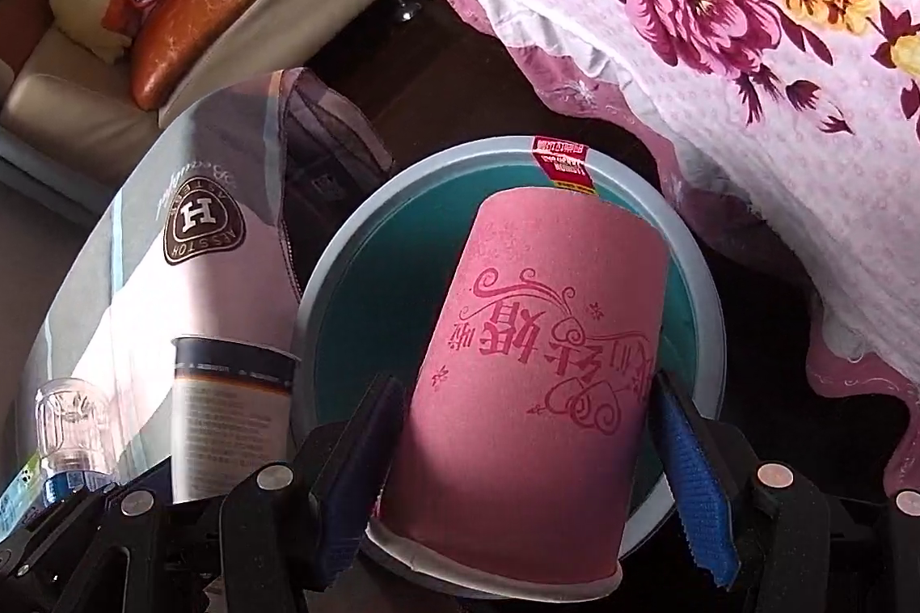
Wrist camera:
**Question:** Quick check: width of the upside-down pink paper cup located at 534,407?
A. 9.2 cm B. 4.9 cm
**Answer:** B

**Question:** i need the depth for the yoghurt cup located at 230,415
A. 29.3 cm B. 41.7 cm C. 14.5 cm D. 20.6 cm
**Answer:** D

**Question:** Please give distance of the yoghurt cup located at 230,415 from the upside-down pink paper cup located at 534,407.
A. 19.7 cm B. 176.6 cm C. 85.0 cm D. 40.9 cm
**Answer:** A

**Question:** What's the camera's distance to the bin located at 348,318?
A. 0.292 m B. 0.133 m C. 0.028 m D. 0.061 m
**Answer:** A

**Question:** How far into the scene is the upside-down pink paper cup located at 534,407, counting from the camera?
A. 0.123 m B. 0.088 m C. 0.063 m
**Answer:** B

